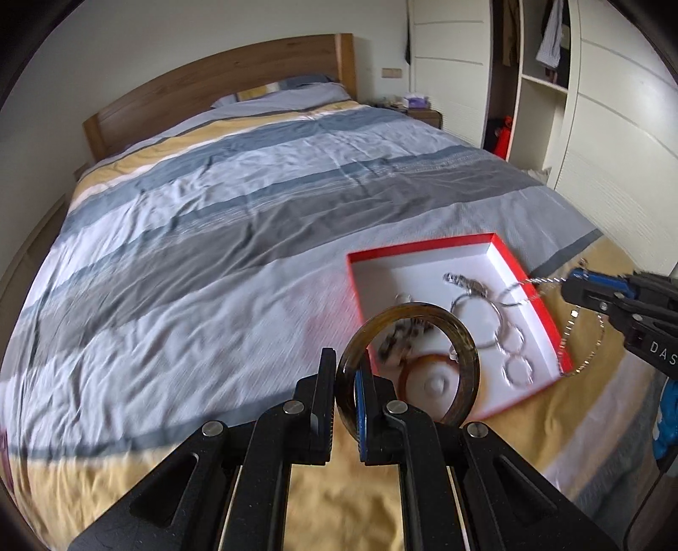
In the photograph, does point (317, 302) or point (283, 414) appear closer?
point (283, 414)

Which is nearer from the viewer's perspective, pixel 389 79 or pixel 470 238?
pixel 470 238

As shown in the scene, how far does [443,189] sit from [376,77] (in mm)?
1678

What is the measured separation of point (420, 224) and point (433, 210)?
5.1cm

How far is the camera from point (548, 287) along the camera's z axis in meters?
0.281

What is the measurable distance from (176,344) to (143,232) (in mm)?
370

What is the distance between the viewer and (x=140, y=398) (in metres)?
0.217

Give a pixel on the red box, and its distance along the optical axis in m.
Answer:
(547, 320), 0.226 m

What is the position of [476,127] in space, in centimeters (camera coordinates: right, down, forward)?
(80.1, -98.0, 121.6)

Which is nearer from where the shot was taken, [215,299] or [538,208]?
[215,299]

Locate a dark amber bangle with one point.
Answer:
(464,339)

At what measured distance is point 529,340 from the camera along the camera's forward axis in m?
0.248

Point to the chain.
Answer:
(568, 335)

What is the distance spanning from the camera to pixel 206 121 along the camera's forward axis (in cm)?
98.9

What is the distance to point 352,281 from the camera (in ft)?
0.879

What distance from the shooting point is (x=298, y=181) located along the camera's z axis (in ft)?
1.716

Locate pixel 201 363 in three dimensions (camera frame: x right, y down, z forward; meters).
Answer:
(-0.160, 0.084, 0.252)

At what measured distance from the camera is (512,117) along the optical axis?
1.092 m

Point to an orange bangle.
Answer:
(413, 365)

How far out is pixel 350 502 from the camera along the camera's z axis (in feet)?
0.530

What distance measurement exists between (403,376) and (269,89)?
165.7 cm

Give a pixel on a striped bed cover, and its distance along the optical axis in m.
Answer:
[254,237], 0.396 m
